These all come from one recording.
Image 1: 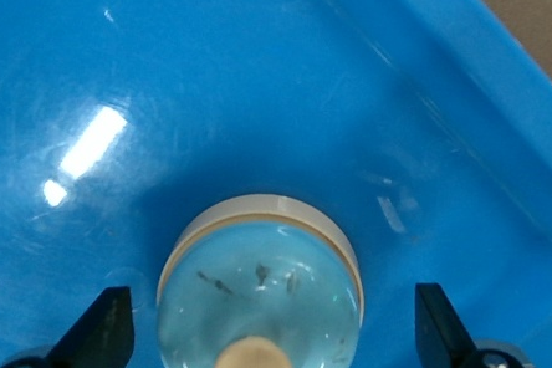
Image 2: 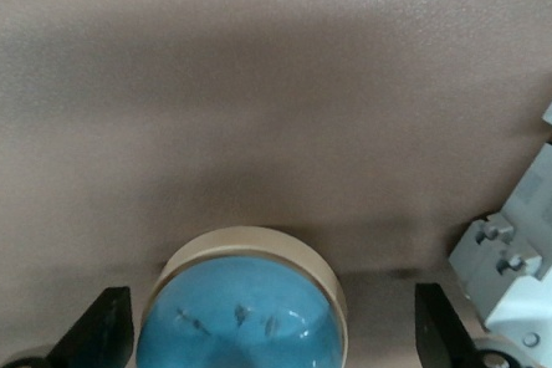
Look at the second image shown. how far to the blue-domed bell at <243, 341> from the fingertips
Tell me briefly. The blue-domed bell at <243, 341> is 4.5 cm away.
